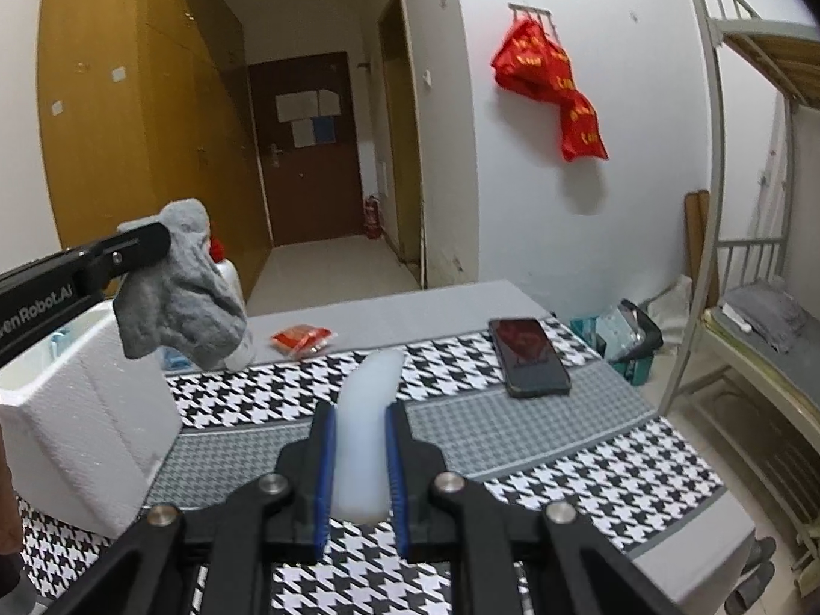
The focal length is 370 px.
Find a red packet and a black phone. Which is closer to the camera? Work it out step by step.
Red packet: pixel (302, 339), depth: about 49.9 cm
Black phone: pixel (530, 357), depth: about 41.6 cm
Comparison: 41.6 < 49.9
Closer to the camera: black phone
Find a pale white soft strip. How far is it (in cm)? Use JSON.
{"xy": [366, 414], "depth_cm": 12.5}
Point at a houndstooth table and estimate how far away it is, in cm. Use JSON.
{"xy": [539, 486], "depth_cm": 26.6}
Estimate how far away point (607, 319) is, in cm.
147.3
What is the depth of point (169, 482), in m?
0.308
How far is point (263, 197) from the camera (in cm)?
371.9
